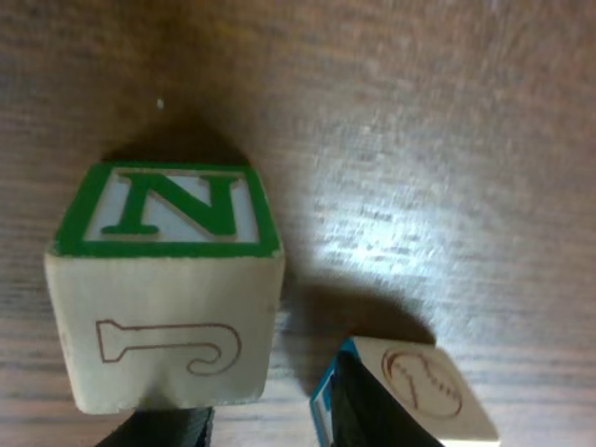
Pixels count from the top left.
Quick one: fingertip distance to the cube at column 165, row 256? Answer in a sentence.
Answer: Measured at the fingertips, my distance to the cube at column 165, row 256 is 5.4 cm.
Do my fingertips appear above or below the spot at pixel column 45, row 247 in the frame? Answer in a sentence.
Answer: In the frame, the fingertips are below the spot at pixel column 45, row 247.
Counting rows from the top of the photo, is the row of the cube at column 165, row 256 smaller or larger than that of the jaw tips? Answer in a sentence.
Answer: The row number is smaller for the cube at column 165, row 256.
